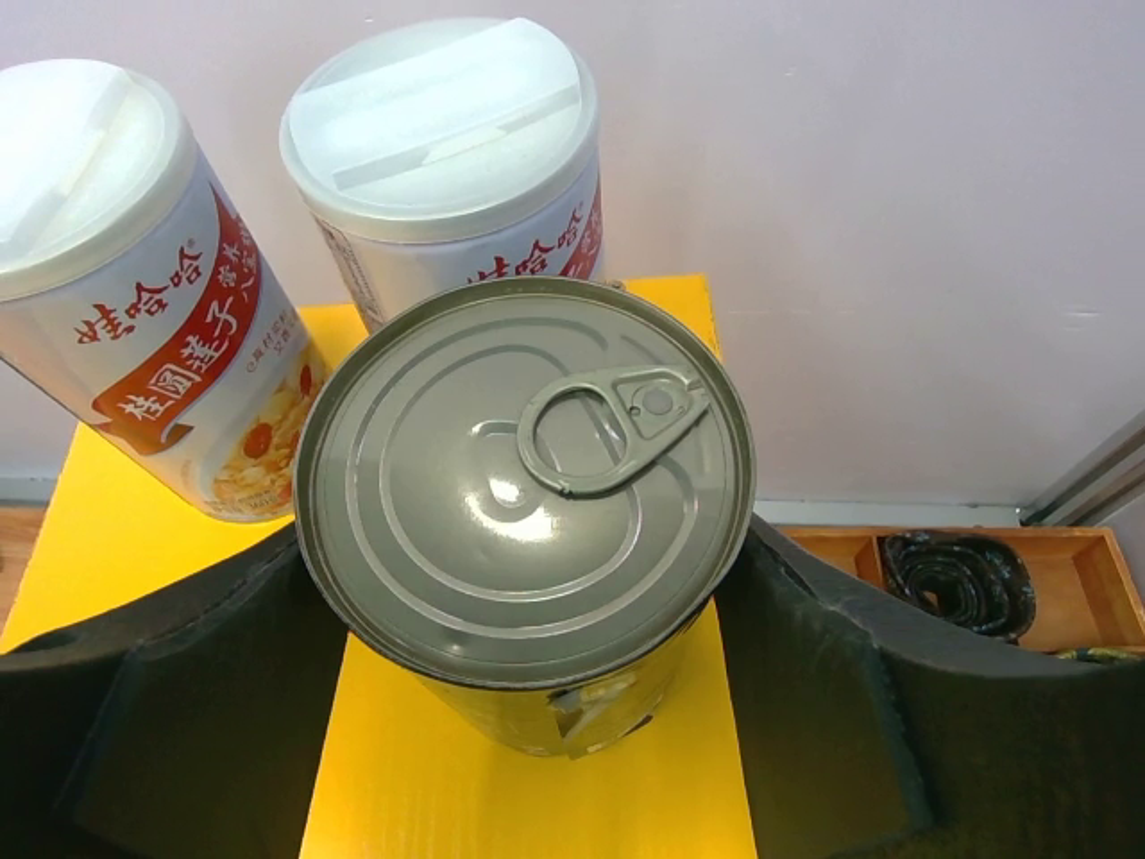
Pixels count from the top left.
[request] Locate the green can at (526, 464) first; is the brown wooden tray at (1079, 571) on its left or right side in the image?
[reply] Right.
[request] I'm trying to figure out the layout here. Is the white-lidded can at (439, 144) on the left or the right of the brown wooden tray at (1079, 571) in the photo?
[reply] Left.
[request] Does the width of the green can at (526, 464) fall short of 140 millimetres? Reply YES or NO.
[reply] YES.
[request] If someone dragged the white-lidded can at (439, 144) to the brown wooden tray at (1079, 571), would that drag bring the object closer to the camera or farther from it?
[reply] Farther.
